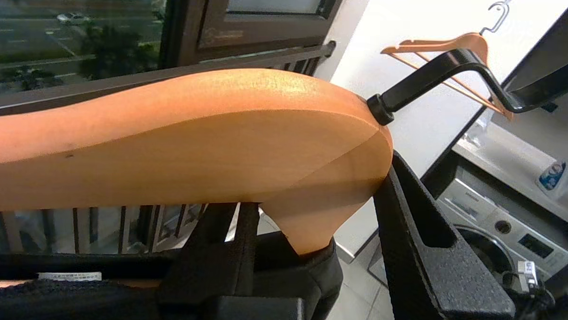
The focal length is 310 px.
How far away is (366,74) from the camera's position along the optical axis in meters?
1.27

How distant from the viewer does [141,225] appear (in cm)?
104.2

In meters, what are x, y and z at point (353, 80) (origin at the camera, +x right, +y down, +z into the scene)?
(0.289, -0.331, 1.300)

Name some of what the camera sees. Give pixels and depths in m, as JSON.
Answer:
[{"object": "bottle", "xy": [555, 173], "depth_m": 1.291}, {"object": "washing machine", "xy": [503, 223], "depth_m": 1.274}]

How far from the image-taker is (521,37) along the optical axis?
101.3cm

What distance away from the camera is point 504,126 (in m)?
1.68

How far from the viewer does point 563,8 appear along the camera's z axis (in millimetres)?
948

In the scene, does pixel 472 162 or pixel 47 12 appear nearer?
pixel 47 12

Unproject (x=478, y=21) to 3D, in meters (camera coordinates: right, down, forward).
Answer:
(0.657, -0.467, 1.038)

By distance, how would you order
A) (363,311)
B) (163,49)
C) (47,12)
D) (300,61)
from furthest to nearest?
(363,311) → (300,61) → (163,49) → (47,12)

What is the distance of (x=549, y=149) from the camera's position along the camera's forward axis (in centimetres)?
162.0

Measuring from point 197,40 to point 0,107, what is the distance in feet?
1.35

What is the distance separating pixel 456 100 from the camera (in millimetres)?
1180

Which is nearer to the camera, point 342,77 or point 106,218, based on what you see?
point 106,218

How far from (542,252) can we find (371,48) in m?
1.08

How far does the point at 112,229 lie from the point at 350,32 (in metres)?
1.08

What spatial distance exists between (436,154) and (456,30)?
482 mm

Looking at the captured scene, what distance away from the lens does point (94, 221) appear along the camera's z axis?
2.671ft
